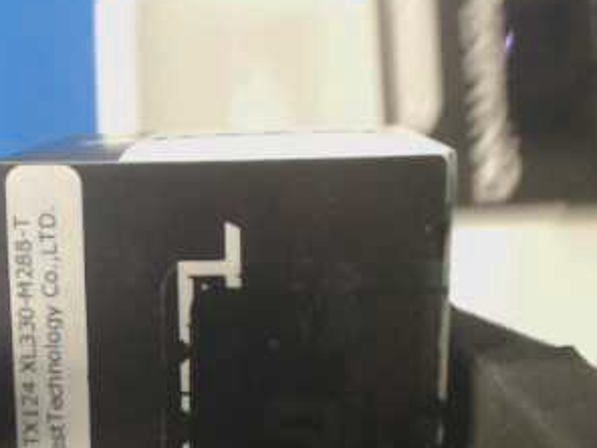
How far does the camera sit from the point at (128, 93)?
Depth: 26.4 centimetres.

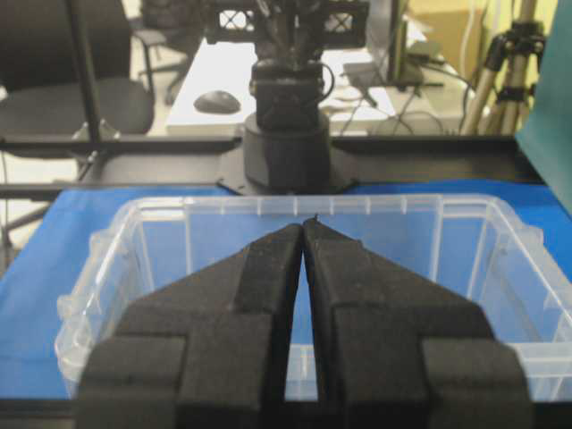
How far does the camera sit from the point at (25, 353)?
Depth: 46.0 centimetres.

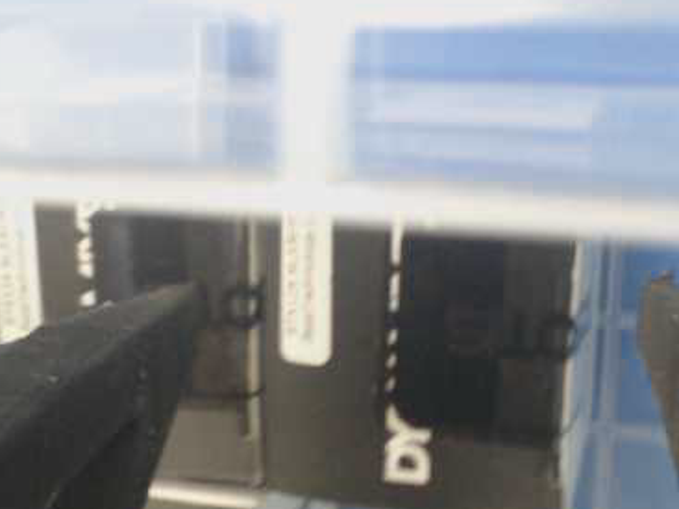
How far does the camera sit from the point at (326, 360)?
Depth: 18.7 centimetres.

